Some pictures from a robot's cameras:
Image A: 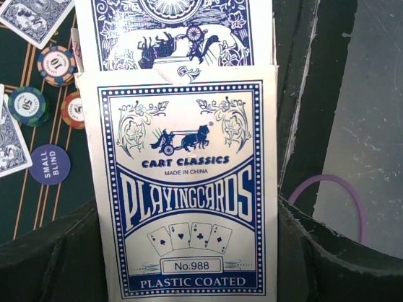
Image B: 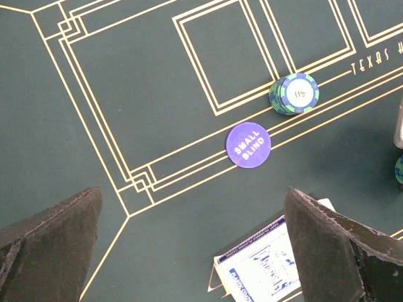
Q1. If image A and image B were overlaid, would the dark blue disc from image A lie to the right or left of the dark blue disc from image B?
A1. left

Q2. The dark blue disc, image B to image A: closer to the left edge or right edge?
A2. left edge

